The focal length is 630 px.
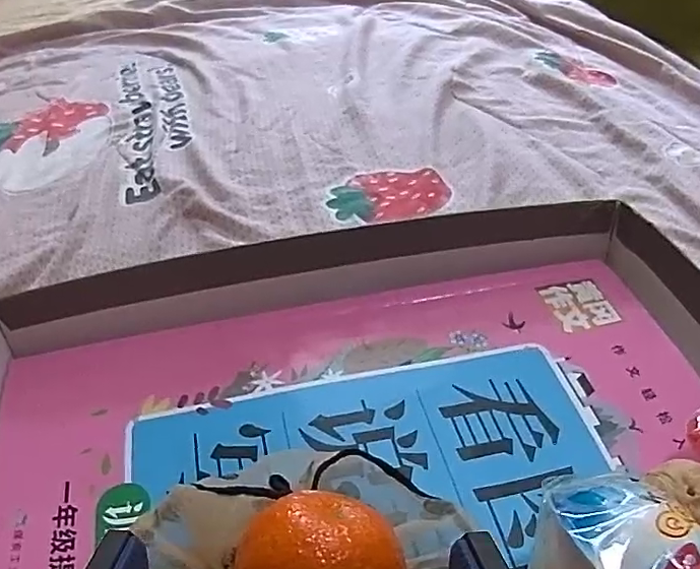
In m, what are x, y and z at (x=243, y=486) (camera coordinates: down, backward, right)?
(0.054, -0.161, -0.029)

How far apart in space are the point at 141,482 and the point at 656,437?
18.7cm

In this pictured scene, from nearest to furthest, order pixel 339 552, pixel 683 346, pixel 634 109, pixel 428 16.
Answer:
1. pixel 339 552
2. pixel 683 346
3. pixel 634 109
4. pixel 428 16

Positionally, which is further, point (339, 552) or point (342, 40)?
point (342, 40)

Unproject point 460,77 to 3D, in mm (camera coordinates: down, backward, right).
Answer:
(-167, -480, 89)

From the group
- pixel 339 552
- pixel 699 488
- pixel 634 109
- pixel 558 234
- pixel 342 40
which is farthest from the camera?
pixel 342 40

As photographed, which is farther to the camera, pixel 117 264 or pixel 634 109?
pixel 634 109

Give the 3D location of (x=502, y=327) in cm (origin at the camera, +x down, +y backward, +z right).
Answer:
(1.7, -25.6, 6.4)

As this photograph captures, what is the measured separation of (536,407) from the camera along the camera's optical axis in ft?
0.726

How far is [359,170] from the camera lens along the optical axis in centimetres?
37.4

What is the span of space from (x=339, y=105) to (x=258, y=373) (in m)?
0.264

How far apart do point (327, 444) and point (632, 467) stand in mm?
108

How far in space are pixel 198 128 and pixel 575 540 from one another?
0.371 m

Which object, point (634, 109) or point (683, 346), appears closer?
point (683, 346)

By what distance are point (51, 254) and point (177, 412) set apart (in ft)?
0.473

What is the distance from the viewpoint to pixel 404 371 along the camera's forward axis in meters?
0.238

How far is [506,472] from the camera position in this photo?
0.199 meters

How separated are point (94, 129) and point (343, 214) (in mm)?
220

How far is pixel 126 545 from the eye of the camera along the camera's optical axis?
10.0 cm

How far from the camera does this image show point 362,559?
0.128 metres

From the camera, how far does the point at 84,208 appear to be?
1.127ft

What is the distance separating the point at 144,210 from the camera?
34.1 centimetres

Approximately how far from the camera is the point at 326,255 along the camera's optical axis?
0.884 feet
